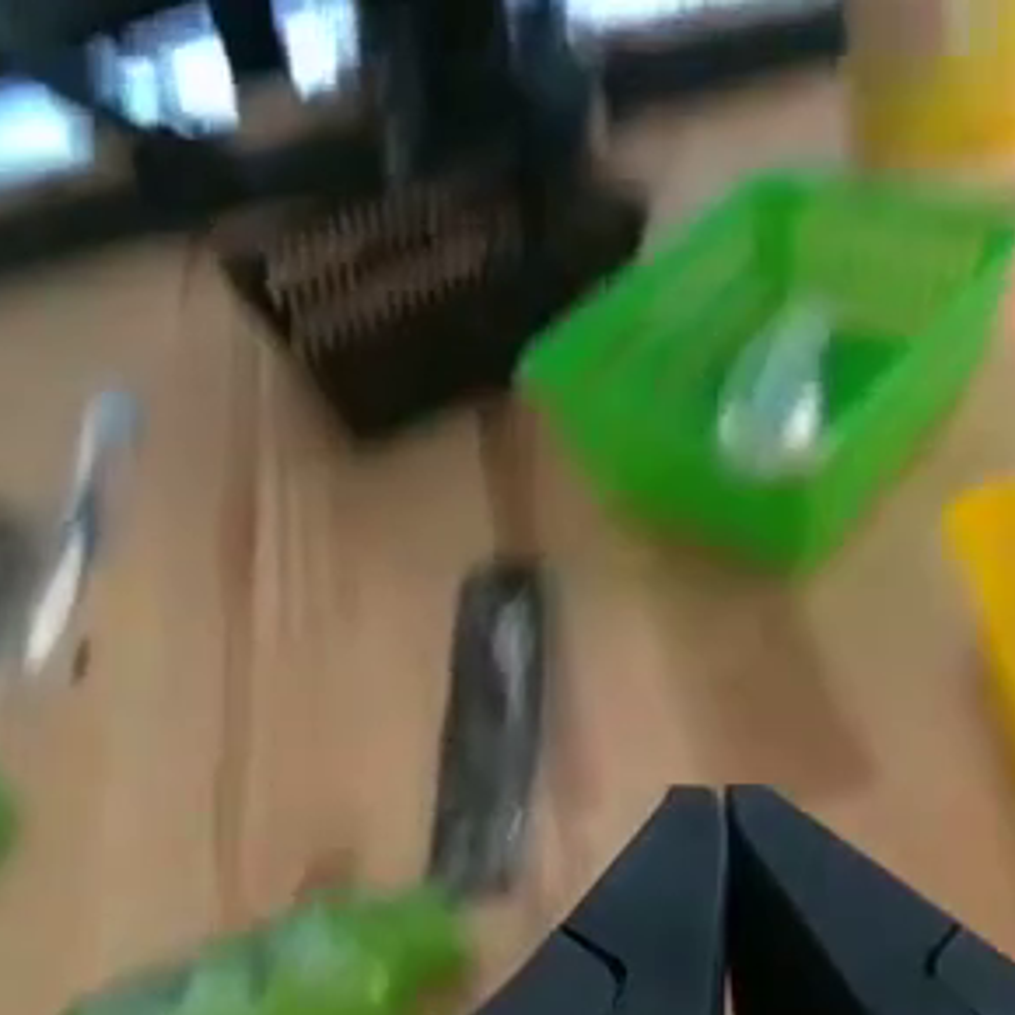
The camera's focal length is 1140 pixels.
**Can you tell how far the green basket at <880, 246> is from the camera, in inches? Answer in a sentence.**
From where the picture was taken, the green basket at <880, 246> is about 16.4 in away.

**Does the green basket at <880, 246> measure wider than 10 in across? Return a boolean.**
False

